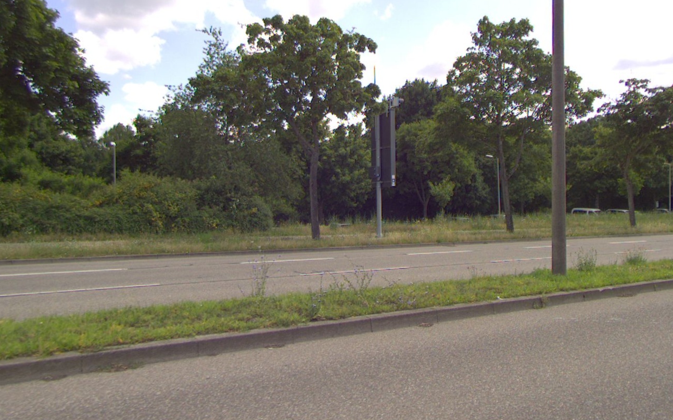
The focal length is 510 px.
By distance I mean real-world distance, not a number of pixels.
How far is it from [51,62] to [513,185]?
164 ft

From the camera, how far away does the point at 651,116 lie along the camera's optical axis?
103 feet

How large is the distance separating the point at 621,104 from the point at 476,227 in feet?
43.2

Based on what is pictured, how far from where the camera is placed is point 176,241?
17143 mm

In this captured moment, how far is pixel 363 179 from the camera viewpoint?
159ft

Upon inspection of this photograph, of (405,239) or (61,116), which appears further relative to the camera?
(405,239)

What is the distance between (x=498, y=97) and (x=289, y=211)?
92.5ft

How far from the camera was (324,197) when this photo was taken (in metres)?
46.7

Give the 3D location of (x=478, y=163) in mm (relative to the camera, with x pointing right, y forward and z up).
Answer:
(15611, 57051, 4892)

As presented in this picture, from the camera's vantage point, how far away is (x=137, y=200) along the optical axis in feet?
76.6

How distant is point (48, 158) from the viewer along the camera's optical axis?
3789cm

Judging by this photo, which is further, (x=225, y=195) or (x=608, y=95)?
(x=608, y=95)

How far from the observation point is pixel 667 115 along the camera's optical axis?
29.3 metres

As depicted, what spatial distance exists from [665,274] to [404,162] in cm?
5104

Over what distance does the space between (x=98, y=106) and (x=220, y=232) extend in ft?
20.3

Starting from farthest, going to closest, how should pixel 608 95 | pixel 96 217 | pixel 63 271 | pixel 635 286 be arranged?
pixel 608 95
pixel 96 217
pixel 63 271
pixel 635 286

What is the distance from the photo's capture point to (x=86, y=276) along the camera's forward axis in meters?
10.2

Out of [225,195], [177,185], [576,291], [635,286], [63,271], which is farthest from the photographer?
[225,195]

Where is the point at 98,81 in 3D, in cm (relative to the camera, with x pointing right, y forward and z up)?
(-817, 1722, 424)

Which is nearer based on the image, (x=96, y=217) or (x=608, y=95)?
(x=96, y=217)

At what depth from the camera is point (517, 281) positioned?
794 cm

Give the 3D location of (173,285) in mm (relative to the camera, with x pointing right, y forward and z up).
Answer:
(-2915, 9053, -1279)

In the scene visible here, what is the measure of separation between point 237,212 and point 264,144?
5.11m
